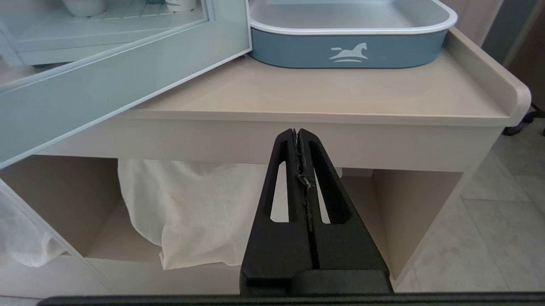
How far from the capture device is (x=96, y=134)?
405 millimetres

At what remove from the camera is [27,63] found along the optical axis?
0.440m

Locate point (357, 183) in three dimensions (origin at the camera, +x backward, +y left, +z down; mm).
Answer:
(-908, -282, 102)

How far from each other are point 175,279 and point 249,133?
2.091 feet

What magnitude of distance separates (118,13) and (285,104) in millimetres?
374

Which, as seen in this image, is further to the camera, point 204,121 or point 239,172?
point 239,172

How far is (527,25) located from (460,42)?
2.099m

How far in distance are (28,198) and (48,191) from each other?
48 mm

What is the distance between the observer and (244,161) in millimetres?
424

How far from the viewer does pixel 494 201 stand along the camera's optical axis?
1281mm

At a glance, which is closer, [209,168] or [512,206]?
[209,168]

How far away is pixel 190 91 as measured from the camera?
0.397 meters

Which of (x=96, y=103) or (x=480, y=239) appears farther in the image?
(x=480, y=239)

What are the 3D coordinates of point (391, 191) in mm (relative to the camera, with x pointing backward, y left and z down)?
(-734, -321, 105)

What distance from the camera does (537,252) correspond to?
3.662ft

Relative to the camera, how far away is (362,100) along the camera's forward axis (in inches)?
14.44

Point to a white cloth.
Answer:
(187,212)

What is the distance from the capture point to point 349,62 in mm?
423
